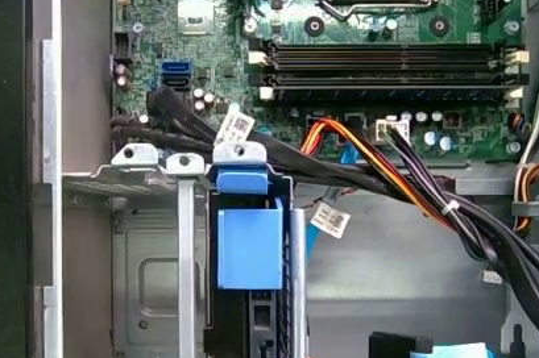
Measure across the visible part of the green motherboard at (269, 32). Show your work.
Physical size ≈ 24.0 cm
Edges: (117, 32), (521, 32)
Size in the image = 521 - 117 = 404 px
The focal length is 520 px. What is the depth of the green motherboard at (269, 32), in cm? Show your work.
Depth = focal length · physical size / size in the image = 520 · 24.0 / 404 = 30.9 cm
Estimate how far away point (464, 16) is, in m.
0.312
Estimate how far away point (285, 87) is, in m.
0.292
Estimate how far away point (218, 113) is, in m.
0.312
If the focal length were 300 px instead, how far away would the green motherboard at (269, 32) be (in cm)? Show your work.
Depth = focal length · physical size / size in the image = 300 · 24.0 / 404 = 17.8 cm
